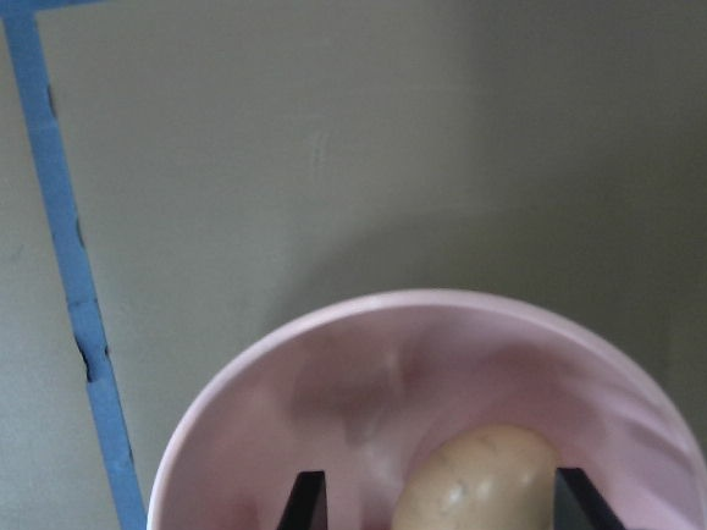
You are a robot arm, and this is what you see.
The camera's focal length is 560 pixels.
Where should a robot be, right or left of the small tan-brown oval egg @ (470, 525), to push it away from the side edge of the picture it's nearest? Answer: right
Nudging the small tan-brown oval egg @ (470, 525) so it sits nearer the image's vertical centre line means moving it which way, right or left? Answer: left
